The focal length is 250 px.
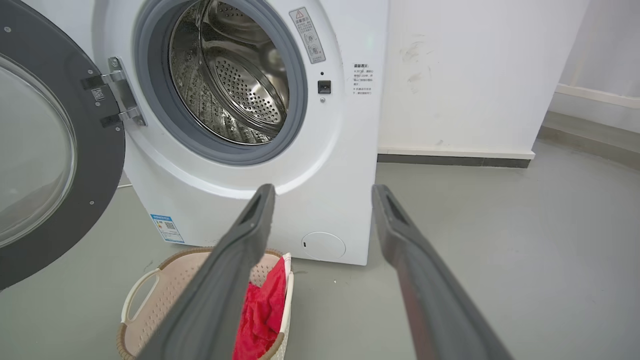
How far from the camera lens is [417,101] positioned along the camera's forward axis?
95.9cm

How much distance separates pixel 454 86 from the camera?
90.7 centimetres

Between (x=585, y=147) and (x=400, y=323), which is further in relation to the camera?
(x=585, y=147)

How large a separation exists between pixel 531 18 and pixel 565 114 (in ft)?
2.946

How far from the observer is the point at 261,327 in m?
0.481

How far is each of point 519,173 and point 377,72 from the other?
979mm

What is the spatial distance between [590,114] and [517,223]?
3.489 feet

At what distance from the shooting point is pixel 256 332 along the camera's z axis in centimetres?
47.8

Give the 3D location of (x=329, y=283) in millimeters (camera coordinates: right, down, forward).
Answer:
(31, 279, 649)

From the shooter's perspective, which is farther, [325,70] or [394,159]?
[394,159]

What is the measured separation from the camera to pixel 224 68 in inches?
32.00

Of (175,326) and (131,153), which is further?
(131,153)

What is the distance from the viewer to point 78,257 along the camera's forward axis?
0.765 metres

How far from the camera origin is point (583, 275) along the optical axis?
610 millimetres

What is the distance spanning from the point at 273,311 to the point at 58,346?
540 mm

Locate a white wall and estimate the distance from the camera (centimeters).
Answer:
(476, 75), 87.4 centimeters

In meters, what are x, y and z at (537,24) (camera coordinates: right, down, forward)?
(0.721, -0.500, 0.766)

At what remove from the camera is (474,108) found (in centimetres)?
93.5
